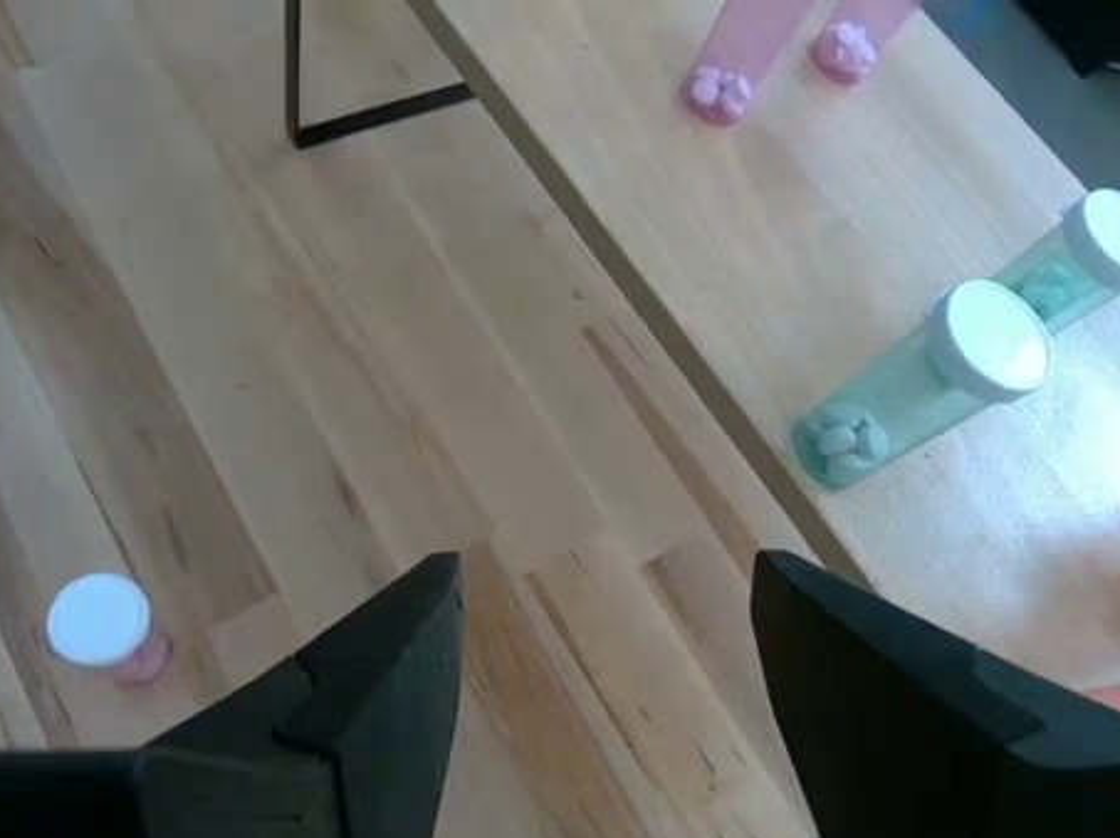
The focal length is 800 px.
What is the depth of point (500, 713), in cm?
31.2
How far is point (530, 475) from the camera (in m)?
0.35
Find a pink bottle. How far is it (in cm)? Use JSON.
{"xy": [735, 77], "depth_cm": 26.4}
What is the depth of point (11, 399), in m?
0.30
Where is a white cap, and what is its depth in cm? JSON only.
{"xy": [987, 330], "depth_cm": 16.2}
